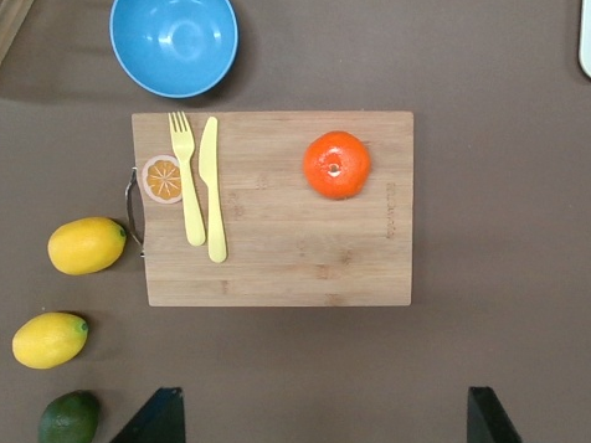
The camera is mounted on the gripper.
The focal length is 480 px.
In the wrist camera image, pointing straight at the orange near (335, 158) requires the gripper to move up.
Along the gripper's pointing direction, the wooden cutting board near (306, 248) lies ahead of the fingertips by 42.2 cm.
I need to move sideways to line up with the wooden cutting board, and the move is 5.3 cm left.
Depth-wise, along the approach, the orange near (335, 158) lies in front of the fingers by 35.9 cm.
